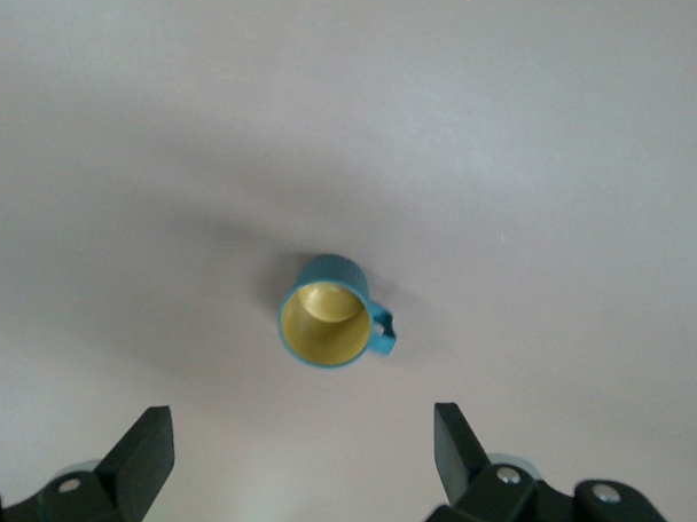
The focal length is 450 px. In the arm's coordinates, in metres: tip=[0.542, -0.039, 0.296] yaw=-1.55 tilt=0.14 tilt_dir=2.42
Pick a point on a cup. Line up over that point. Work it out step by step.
Cup: at (331, 314)
Going straight down, the gripper lands at: (346, 246)
Error right in the image: about -0.015 m
Error up in the image: about -0.072 m
Image right, in the arm's axes = (cos(yaw), sin(yaw)) = (cos(-1.55), sin(-1.55)) = (0.021, -1.000)
Image up, in the arm's axes = (-sin(yaw), cos(yaw)) = (1.000, 0.021)
Move = error right * image right + error up * image up = -0.015 * (0.021, -1.000) + (-0.072) * (1.000, 0.021) = (-0.072, 0.013) m
Goal = tip + move = (0.542, -0.039) + (-0.072, 0.013) = (0.470, -0.026) m
Length of the move = sqrt((-0.072)^2 + 0.013^2) = 0.073 m
Already lined up (within 0.02 m)? 0.073 >= 0.02, so no
